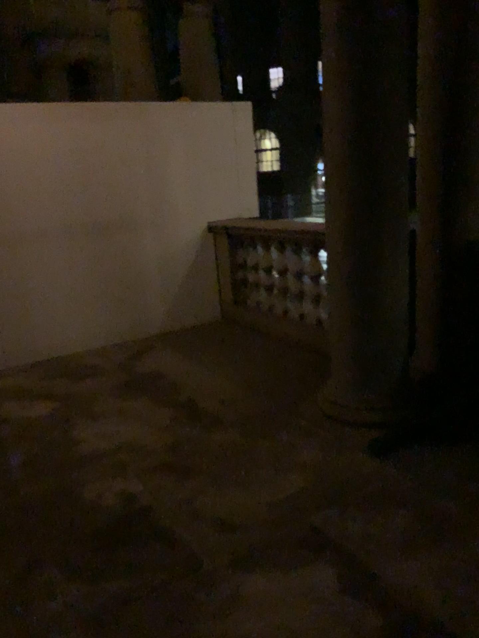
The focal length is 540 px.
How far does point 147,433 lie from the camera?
3090 millimetres

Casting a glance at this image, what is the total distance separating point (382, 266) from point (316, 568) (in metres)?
1.42

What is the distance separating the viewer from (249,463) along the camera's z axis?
2668 millimetres

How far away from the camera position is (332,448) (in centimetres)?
273

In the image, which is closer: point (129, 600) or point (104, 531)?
point (129, 600)

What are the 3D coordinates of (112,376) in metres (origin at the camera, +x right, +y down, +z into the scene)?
(-0.96, 0.49, 4.07)

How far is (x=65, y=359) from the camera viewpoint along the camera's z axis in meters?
4.57

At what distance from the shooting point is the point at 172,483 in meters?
2.54

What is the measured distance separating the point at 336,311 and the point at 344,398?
1.56ft

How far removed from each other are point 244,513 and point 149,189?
11.3 feet

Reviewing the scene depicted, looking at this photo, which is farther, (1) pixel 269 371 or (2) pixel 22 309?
(2) pixel 22 309

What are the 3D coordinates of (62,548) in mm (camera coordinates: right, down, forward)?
(-702, 944, 2135)

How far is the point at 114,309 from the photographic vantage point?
4.94m

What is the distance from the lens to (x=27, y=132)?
14.2ft

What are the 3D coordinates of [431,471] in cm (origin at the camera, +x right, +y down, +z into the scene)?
(89, 73, 246)

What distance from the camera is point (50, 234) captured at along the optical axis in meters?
4.52

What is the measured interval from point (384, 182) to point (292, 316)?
2155mm

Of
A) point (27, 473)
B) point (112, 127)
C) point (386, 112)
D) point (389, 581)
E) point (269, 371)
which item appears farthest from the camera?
point (112, 127)

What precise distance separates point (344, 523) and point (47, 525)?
1250 millimetres

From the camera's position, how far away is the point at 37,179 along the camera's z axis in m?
4.41

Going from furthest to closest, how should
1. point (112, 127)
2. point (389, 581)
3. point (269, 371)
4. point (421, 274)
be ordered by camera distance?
point (112, 127)
point (269, 371)
point (421, 274)
point (389, 581)

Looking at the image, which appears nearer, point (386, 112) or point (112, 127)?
point (386, 112)

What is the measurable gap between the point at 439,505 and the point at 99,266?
3.53 meters
